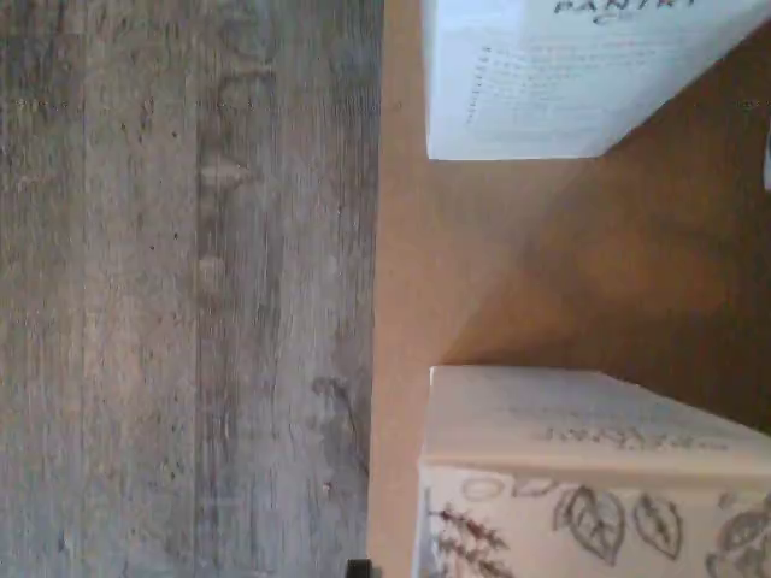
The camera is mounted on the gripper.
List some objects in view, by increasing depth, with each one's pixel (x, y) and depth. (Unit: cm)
1. beige box with leaf drawings: [525, 472]; 9.7 cm
2. white box: [505, 78]; 16.8 cm

